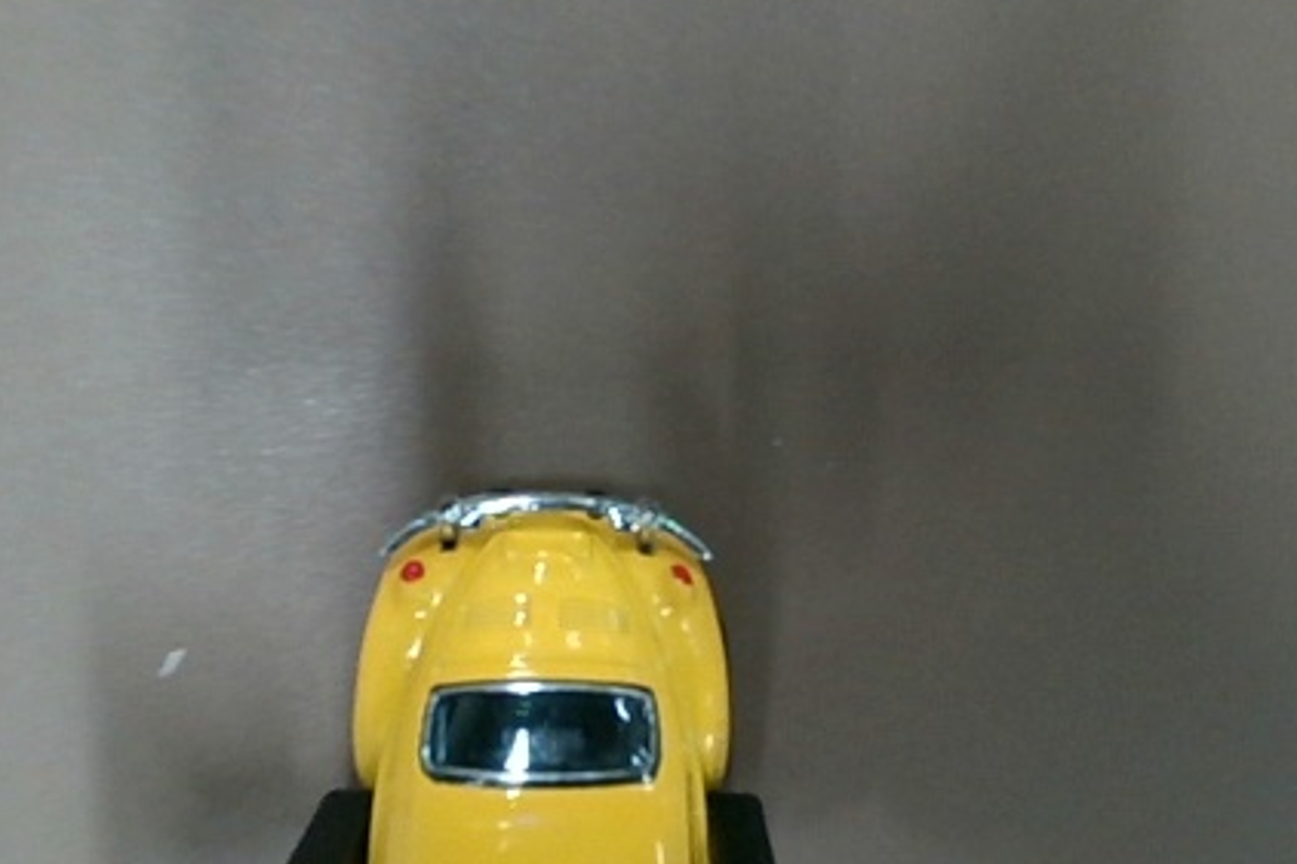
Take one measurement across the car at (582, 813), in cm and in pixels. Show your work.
Physical size ~ 3.8 cm
Opposite edges: (373, 813), (705, 813)
Size in pixels = 705 - 373 = 332 px
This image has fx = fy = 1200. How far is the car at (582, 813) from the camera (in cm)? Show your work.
Distance from the camera = focal length * physical size / size in pixels = 1200 * 3.8 / 332 = 13.7 cm
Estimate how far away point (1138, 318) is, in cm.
16.2
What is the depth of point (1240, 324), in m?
0.163
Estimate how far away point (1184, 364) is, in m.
0.163
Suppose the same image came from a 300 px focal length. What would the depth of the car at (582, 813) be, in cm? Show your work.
Distance from the camera = focal length * physical size / size in pixels = 300 * 3.8 / 332 = 3.4 cm
